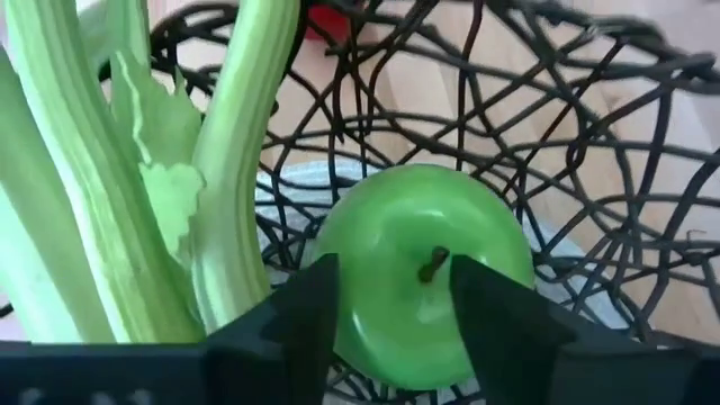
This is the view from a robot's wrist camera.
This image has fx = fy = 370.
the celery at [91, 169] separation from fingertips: 3 inches
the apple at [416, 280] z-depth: 4 inches
